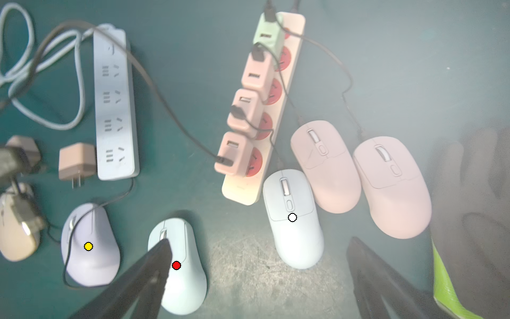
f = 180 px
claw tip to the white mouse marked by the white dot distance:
0.12 m
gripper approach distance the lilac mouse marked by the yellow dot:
0.10 m
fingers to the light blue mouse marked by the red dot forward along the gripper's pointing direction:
0.07 m
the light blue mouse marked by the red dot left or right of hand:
Left
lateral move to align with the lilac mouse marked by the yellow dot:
Left 0.23 m
